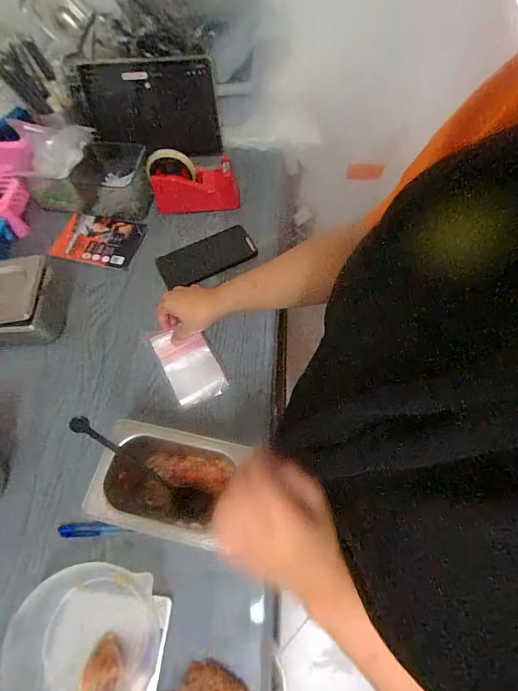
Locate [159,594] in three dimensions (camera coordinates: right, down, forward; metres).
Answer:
(-0.118, 0.302, 0.465)

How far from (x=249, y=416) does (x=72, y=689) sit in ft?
1.15

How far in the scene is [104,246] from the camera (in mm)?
698

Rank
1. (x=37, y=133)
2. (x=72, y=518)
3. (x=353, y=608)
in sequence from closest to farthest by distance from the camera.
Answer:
(x=353, y=608) < (x=72, y=518) < (x=37, y=133)

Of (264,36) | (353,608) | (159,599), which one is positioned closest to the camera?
(353,608)

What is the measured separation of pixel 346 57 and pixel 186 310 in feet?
2.55

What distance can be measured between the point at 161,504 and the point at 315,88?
924 mm

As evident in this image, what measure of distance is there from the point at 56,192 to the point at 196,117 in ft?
0.99

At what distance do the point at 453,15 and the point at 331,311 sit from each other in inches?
37.83

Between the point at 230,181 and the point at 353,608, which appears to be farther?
the point at 230,181

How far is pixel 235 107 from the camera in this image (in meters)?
0.74

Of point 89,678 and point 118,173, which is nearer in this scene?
point 89,678

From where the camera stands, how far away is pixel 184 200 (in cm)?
70.7

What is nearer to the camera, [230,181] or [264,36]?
[230,181]

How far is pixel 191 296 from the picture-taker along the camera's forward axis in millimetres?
533

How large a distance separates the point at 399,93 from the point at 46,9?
2.749 ft

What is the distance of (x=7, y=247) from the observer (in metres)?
0.70

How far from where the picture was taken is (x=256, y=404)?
1.832 feet

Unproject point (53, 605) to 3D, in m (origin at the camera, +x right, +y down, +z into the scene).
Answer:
(-0.228, 0.292, 0.438)

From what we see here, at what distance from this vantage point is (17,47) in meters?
0.66

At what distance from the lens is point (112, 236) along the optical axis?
70.5 cm

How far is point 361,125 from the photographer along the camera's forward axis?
3.126 ft

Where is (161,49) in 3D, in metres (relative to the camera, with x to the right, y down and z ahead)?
(-0.169, -0.526, 0.672)
